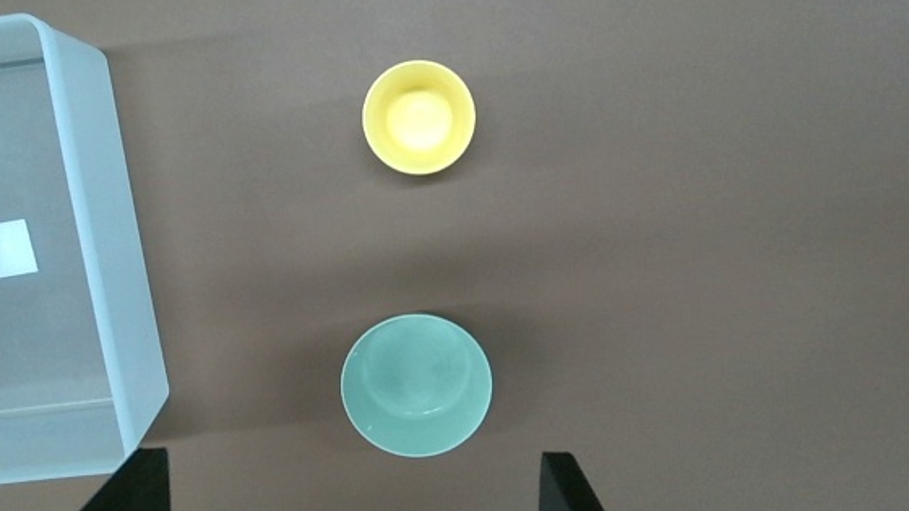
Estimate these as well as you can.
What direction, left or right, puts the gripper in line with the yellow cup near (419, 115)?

right

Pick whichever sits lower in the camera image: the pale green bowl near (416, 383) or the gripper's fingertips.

the gripper's fingertips

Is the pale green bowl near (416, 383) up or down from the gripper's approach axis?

down

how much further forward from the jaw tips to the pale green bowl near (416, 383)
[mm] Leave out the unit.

380

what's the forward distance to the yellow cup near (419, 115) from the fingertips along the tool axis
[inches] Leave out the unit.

13.9

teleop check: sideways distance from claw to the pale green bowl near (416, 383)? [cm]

right 2.6

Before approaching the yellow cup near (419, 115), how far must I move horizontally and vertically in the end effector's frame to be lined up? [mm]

right 27, then up 119

